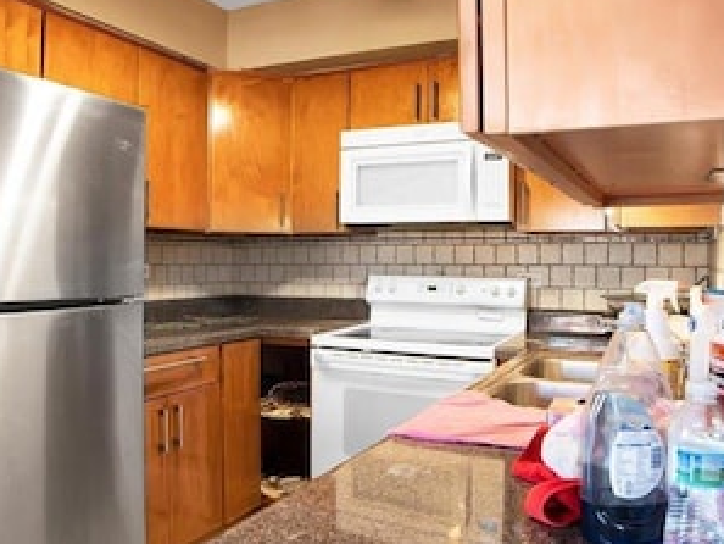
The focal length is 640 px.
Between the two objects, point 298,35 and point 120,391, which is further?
point 298,35

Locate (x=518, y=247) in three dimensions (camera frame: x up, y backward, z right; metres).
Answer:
(0.12, -3.08, 0.74)

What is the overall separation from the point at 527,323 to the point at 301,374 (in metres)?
1.20

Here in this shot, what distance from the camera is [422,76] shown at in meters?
2.87

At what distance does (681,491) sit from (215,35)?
299 cm

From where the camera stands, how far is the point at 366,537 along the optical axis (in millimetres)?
779

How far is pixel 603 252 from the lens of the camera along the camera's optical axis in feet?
9.56

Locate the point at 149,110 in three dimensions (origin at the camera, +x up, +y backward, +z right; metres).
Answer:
(0.69, -2.68, -0.91)

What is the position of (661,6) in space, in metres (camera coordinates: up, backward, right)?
(0.21, -0.51, 0.23)

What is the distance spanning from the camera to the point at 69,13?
2.32 metres

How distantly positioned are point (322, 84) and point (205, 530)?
209cm

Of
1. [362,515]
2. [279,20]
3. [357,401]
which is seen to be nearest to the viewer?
[362,515]

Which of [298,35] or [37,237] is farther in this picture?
[298,35]

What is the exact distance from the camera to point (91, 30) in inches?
95.5

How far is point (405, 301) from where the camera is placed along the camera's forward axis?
10.3 feet

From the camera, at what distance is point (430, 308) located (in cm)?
310

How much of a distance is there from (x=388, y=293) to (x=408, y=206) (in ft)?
1.82

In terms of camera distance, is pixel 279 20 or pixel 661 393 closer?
pixel 661 393

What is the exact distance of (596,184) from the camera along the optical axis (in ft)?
4.02

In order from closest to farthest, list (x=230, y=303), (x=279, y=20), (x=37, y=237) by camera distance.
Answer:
(x=37, y=237), (x=279, y=20), (x=230, y=303)

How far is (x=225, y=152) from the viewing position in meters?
3.04

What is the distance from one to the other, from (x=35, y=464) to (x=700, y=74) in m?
1.70

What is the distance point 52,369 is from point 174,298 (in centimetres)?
159
